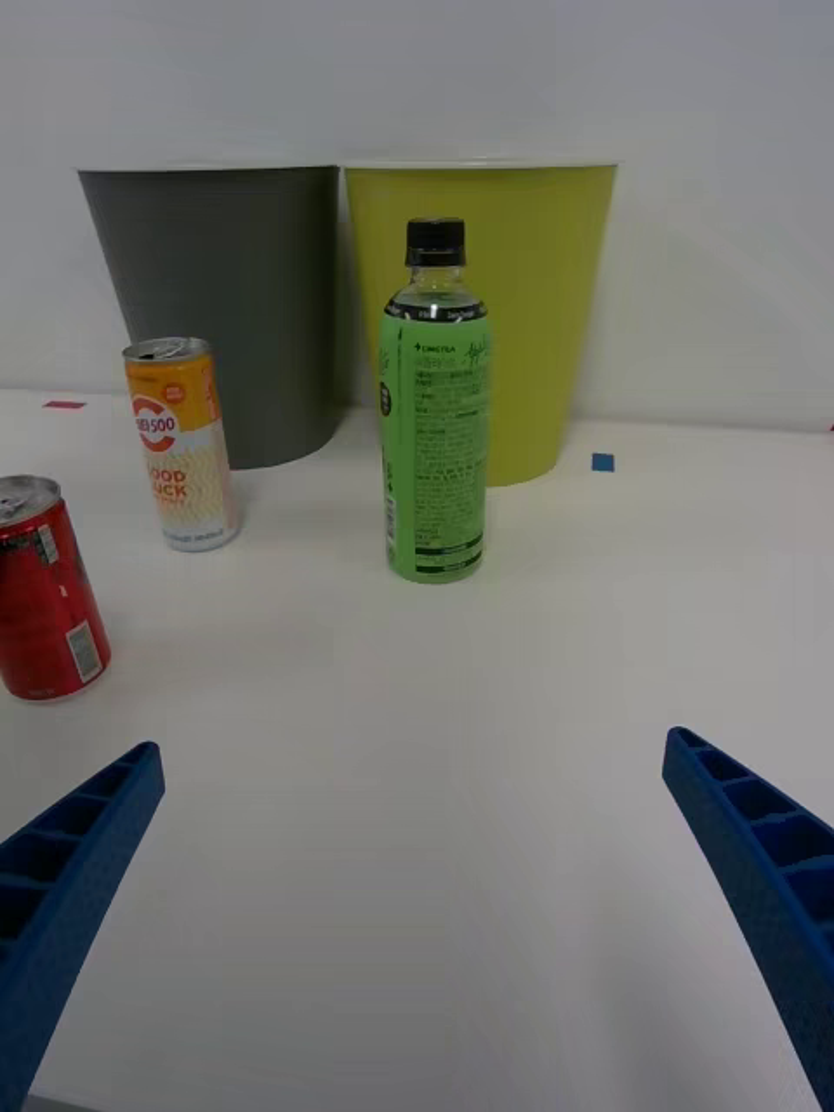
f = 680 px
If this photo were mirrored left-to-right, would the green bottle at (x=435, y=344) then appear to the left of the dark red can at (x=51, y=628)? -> yes
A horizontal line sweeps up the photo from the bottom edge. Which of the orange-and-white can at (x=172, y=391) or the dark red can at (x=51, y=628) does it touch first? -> the dark red can
